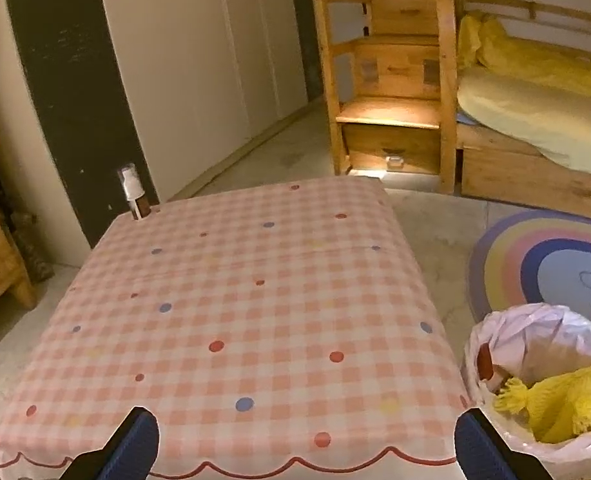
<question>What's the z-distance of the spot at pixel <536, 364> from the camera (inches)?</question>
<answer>21.7 inches</answer>
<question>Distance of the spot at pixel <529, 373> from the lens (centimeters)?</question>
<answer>55.8 centimeters</answer>
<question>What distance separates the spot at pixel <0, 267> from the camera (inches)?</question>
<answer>42.9 inches</answer>
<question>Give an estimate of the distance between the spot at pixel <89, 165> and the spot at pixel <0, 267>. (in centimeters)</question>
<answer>46.7 centimeters</answer>
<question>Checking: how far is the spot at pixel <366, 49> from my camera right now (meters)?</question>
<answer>1.619 meters</answer>
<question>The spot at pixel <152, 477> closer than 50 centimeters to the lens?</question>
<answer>yes</answer>
